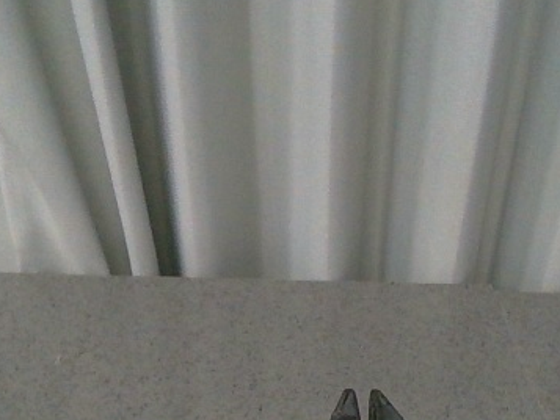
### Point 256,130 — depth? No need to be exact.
65 centimetres

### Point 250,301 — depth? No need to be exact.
63 centimetres

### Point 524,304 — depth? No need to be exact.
61 centimetres

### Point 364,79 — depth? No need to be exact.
60 centimetres

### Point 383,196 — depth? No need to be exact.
68 centimetres

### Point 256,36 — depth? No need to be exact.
60 centimetres

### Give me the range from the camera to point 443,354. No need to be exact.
54 centimetres

